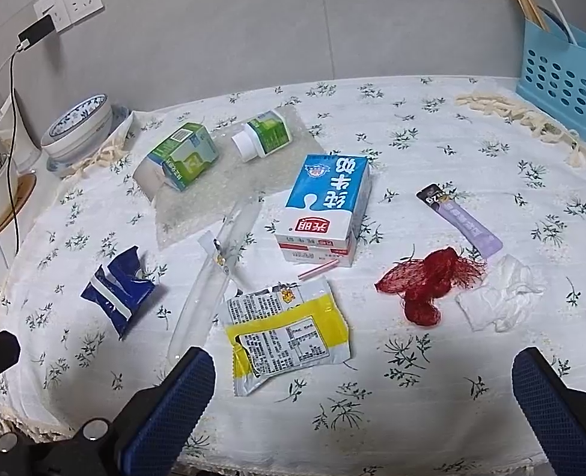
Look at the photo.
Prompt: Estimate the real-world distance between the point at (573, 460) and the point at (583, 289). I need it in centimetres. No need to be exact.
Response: Roughly 28 centimeters.

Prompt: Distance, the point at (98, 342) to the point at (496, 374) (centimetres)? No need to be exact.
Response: Roughly 37 centimeters.

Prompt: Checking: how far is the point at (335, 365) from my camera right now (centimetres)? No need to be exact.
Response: Roughly 27 centimeters.

